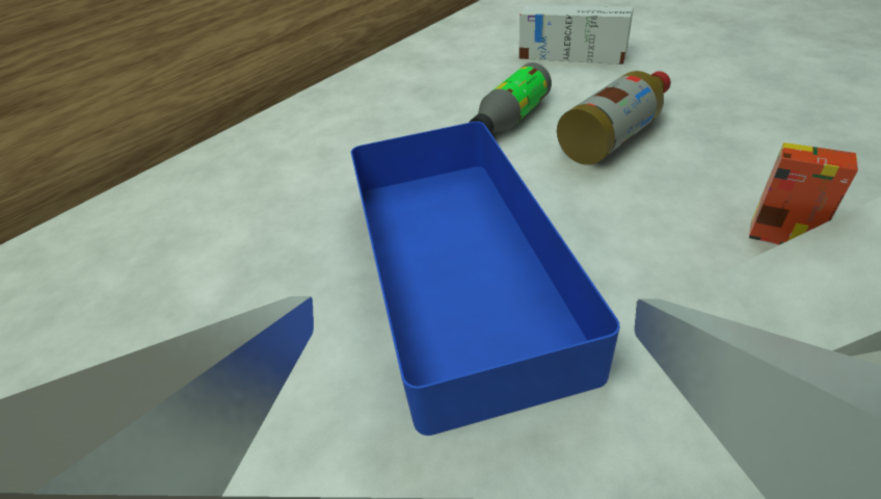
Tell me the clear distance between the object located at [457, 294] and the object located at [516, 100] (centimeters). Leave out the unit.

3.8

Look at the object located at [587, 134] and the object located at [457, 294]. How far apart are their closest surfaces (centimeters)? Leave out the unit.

8.8

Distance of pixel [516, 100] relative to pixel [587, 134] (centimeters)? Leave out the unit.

11.7

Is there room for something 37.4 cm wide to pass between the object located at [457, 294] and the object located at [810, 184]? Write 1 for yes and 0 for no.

0

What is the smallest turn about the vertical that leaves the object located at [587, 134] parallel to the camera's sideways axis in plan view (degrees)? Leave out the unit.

44

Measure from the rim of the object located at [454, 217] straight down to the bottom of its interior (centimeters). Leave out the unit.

5.9

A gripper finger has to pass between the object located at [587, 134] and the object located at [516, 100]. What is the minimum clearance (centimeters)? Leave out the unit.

6.7

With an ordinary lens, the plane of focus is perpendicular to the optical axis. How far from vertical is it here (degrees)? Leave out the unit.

42

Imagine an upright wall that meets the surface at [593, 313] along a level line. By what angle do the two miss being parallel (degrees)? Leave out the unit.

0

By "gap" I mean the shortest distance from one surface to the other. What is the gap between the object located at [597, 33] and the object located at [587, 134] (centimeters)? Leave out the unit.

13.3

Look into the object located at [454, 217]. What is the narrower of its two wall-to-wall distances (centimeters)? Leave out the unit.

14.8

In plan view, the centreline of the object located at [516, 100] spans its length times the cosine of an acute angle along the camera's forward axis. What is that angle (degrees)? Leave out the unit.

40

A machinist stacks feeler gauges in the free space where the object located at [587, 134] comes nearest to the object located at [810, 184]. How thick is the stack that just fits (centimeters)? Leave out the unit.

15.5

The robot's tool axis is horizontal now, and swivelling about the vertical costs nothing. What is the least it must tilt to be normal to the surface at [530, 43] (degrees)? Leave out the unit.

0

